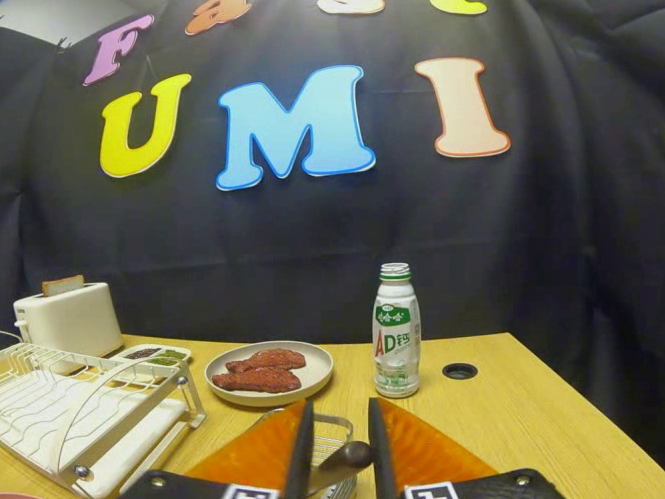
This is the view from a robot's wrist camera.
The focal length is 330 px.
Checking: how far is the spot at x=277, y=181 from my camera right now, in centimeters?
Estimated at 65.4 cm.

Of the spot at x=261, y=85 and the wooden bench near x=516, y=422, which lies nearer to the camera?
That's the wooden bench near x=516, y=422.

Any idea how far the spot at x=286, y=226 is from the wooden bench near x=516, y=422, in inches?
Just about 21.8 in.

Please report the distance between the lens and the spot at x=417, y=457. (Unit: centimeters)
Maybe 8.1 cm.

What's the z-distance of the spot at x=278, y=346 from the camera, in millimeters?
I'd say 553 mm.

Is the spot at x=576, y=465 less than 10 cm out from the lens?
No

